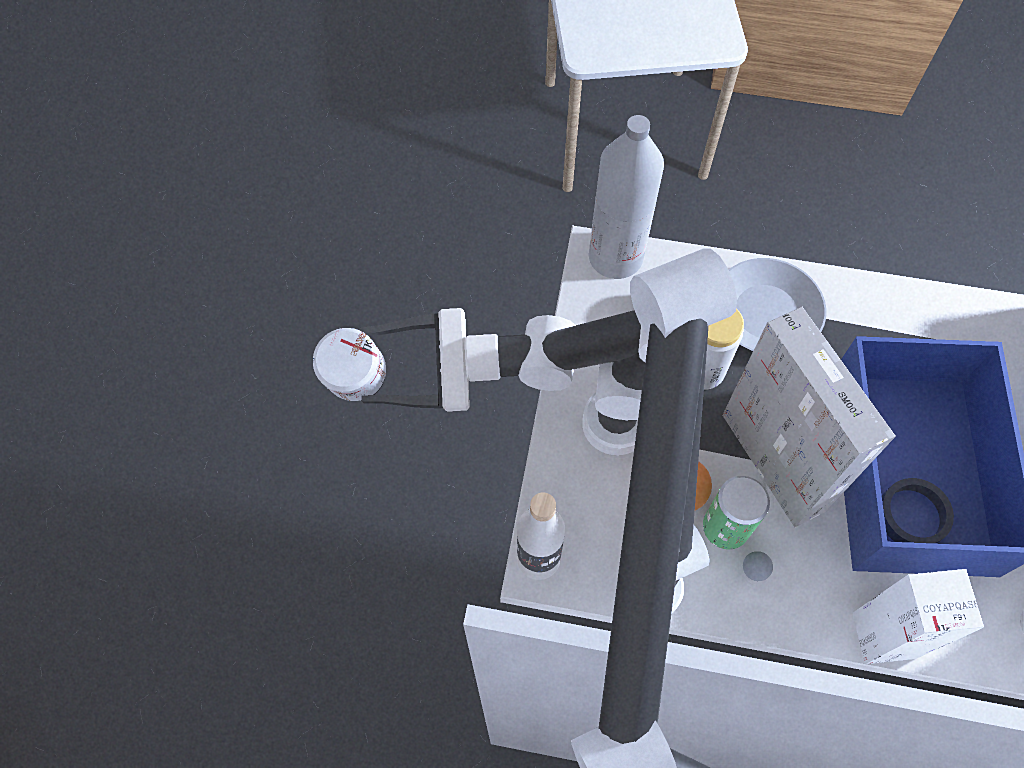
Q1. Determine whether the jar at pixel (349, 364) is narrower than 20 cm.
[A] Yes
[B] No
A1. A

